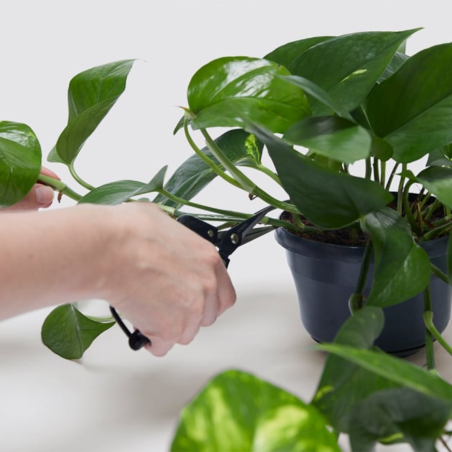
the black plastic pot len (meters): 0.125
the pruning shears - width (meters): 0.050
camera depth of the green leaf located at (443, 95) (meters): 0.752
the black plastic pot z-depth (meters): 0.856
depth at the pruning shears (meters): 0.849
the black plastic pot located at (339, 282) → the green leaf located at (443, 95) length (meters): 0.177
